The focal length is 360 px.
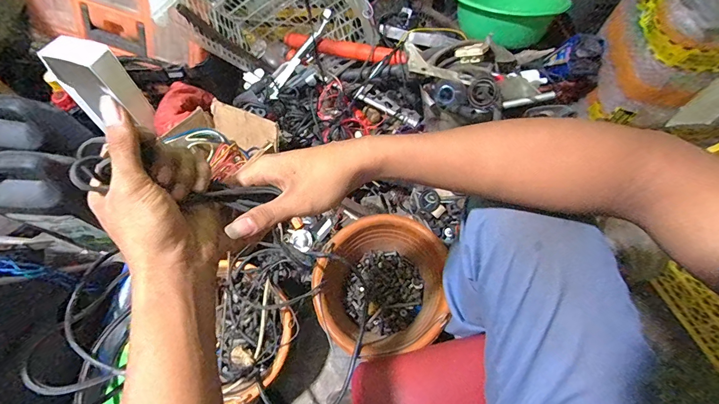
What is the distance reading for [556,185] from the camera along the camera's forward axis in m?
0.303

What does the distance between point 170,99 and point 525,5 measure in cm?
89.1

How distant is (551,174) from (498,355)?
24.3 centimetres

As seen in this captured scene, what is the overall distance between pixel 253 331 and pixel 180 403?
0.474m

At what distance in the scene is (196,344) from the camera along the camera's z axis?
0.256 metres

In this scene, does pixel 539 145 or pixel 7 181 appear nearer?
pixel 539 145

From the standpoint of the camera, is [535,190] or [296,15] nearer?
[535,190]

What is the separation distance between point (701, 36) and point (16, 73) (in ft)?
4.597

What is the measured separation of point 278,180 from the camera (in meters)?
0.329

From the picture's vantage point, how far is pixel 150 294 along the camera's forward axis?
250 millimetres

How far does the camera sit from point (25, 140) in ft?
2.313

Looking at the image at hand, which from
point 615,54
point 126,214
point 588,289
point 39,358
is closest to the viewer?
point 126,214

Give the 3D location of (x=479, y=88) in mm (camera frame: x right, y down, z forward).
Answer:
(252, -240, 767)

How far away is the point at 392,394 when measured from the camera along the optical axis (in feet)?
1.790

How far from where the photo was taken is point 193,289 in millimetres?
266

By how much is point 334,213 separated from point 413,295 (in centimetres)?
25.6

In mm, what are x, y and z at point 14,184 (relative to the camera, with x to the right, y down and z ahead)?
(-615, -32, 648)

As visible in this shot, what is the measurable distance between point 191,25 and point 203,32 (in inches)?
1.12

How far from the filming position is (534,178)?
0.306 m

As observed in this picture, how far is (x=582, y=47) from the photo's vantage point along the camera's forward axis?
0.870 m

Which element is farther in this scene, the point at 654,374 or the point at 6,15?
the point at 6,15

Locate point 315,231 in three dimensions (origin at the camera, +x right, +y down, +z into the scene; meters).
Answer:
(-0.103, 0.069, 0.853)

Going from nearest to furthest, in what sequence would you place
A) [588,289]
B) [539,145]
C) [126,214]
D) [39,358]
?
[126,214] → [539,145] → [588,289] → [39,358]
